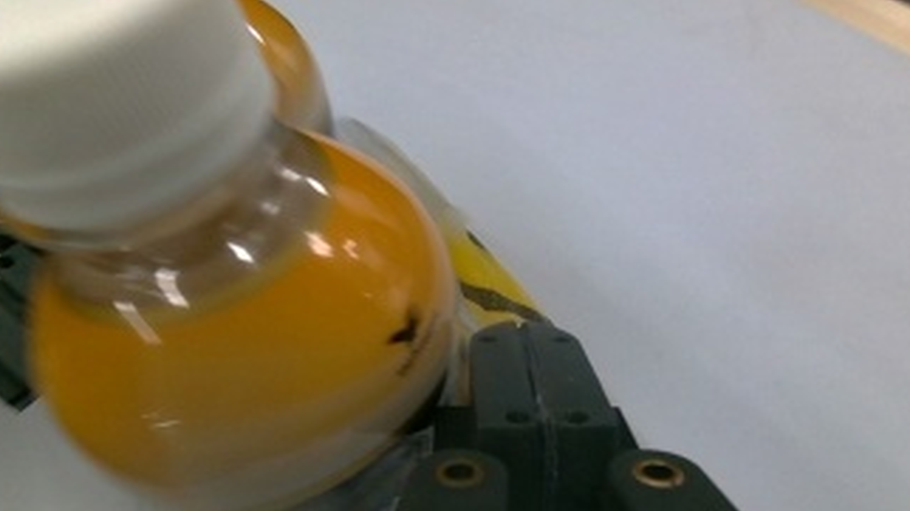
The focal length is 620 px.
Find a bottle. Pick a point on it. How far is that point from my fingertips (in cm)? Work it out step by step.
Where the fingertips would meet: at (513, 382), depth ≈ 11.2 cm
Bottle: at (244, 300), depth ≈ 7.0 cm
Forward = object depth − fingertip depth = 7.0 − 11.2 = -4.2 cm
Right of the fingertips ≈ -3.4 cm
Down from the fingertips ≈ -1.2 cm
Total distance = √(forward² + right² + down²) = √((-4.2)² + (-3.4)² + (-1.2)²) = 5.5 cm
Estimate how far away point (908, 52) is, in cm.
29.4
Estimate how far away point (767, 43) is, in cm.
30.9
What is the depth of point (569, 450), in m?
0.082
